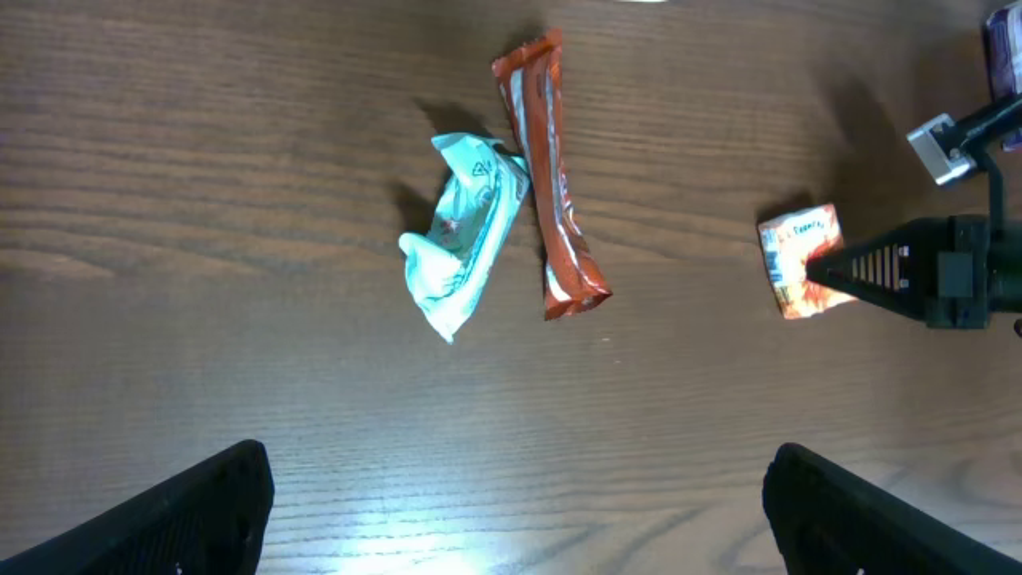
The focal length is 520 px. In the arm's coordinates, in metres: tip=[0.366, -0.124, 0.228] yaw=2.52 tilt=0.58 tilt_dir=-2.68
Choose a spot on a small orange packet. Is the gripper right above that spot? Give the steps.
Small orange packet: at (527, 71)
Where the gripper would land: (401, 360)
Error right in the picture: about 0.070 m
Error up in the picture: about 0.178 m
Picture right, in the arm's axes = (cos(yaw), sin(yaw)) = (cos(2.52), sin(2.52)) = (-0.813, 0.582)
Picture up, in the arm's axes = (-sin(yaw), cos(yaw)) = (-0.582, -0.813)
Move = error right * picture right + error up * picture up = 0.070 * (-0.813, 0.582) + 0.178 * (-0.582, -0.813) = (-0.161, -0.104) m
Target = tip + move = (0.366, -0.124) + (-0.161, -0.104) = (0.205, -0.228) m
Distance to move = sqrt((-0.161)^2 + (-0.104)^2) = 0.192 m
Lined up (within 0.02 m)? 0.192 >= 0.02, so no
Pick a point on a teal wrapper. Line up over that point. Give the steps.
Teal wrapper: at (452, 254)
Where the gripper would land: (401, 360)
Error right in the picture: about 0.022 m
Error up in the picture: about 0.062 m
Picture right, in the arm's axes = (cos(yaw), sin(yaw)) = (cos(2.52), sin(2.52)) = (-0.813, 0.582)
Picture up, in the arm's axes = (-sin(yaw), cos(yaw)) = (-0.582, -0.813)
Move = error right * picture right + error up * picture up = 0.022 * (-0.813, 0.582) + 0.062 * (-0.582, -0.813) = (-0.054, -0.038) m
Target = tip + move = (0.366, -0.124) + (-0.054, -0.038) = (0.312, -0.162) m
Distance to move = sqrt((-0.054)^2 + (-0.038)^2) = 0.066 m
Already lined up (within 0.02 m)? 0.066 >= 0.02, so no
